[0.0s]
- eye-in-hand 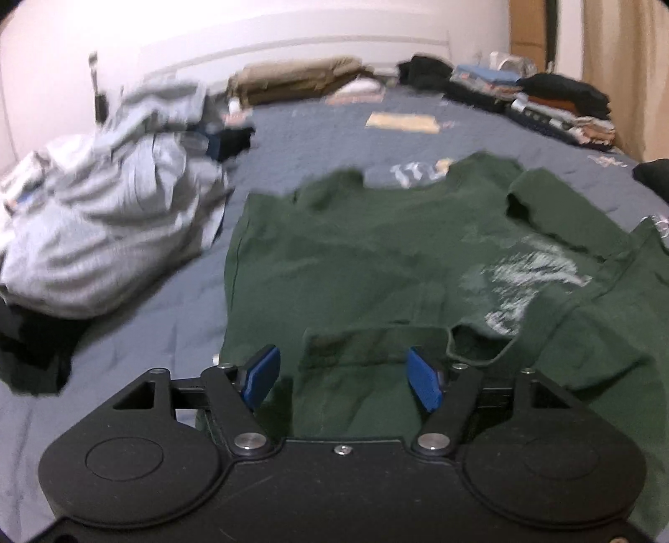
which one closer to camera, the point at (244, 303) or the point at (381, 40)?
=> point at (244, 303)
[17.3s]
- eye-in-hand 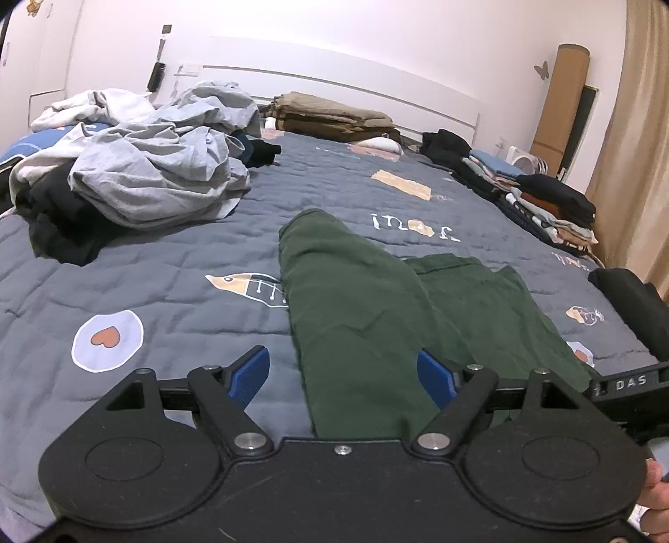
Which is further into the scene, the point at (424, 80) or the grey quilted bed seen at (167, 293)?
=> point at (424, 80)
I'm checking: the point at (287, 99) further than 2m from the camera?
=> No
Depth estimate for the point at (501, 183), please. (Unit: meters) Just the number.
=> 1.096
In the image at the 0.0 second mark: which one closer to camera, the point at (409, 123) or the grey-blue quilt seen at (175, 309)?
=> grey-blue quilt seen at (175, 309)
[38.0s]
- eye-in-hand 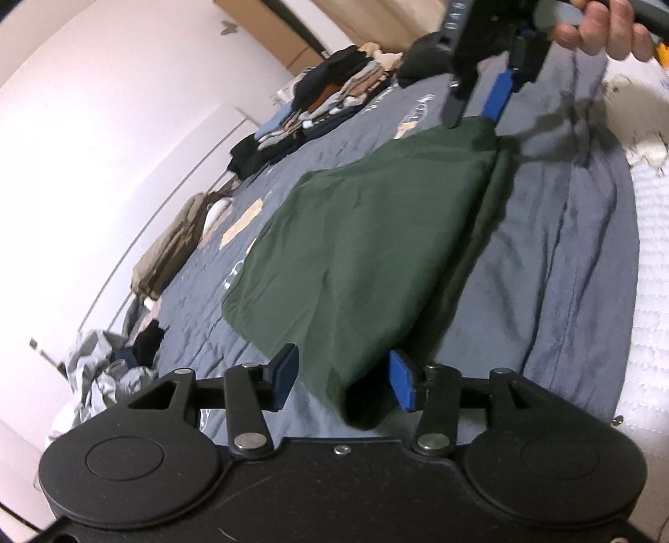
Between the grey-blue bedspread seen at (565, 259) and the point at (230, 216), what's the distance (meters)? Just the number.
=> 1.235
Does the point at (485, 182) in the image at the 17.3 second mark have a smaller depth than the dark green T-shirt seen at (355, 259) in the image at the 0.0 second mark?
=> No
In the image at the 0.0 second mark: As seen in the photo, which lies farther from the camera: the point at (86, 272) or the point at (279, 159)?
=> point at (279, 159)
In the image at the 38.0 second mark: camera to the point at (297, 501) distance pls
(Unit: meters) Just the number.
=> 0.043
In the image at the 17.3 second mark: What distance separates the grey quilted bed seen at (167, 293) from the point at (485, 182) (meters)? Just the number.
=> 1.224
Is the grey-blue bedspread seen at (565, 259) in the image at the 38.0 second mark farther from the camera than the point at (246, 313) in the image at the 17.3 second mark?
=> No
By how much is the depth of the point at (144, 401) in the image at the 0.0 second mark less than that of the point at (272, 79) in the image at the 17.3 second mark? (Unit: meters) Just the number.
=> 1.368
